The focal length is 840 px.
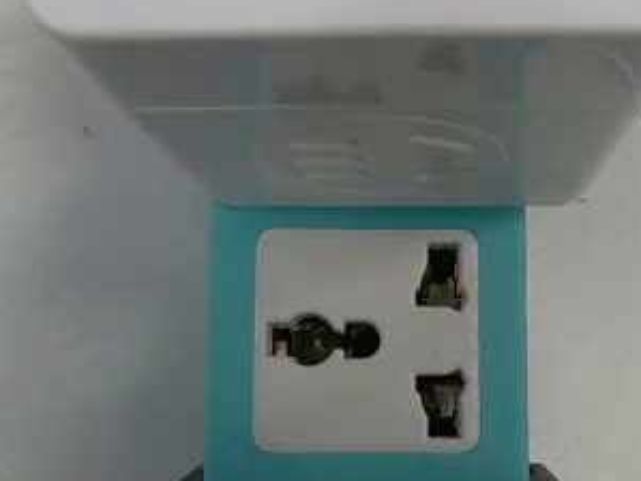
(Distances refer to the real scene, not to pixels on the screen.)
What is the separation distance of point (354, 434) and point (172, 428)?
7.8 cm

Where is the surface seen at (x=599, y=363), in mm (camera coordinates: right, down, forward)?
(78, 34, 224)

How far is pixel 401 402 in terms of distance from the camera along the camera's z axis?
4.71 inches

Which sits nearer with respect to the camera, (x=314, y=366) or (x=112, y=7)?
(x=112, y=7)

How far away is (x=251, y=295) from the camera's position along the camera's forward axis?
124 millimetres

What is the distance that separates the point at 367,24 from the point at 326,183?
0.140 feet

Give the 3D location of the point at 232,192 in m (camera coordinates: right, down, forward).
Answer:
(-0.012, -0.006, 0.118)

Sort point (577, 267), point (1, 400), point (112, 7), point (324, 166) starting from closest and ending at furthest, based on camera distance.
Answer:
point (112, 7)
point (324, 166)
point (1, 400)
point (577, 267)

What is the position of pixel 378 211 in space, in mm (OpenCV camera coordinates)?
(9, -4, 124)

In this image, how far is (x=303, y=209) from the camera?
12.6 cm

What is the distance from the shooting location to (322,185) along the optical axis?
4.51 inches

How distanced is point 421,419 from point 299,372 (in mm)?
19

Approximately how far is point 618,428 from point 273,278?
0.14 m

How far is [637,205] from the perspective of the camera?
0.23 m

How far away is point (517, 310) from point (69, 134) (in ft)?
0.35

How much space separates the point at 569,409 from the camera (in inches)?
8.67

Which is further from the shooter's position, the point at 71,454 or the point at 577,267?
the point at 577,267

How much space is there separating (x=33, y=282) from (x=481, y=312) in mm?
100

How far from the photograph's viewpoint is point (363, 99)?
86mm

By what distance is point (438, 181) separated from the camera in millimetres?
111

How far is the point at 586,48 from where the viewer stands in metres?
0.07

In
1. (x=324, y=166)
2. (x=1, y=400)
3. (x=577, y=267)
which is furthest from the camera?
(x=577, y=267)

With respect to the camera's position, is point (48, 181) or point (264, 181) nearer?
point (264, 181)
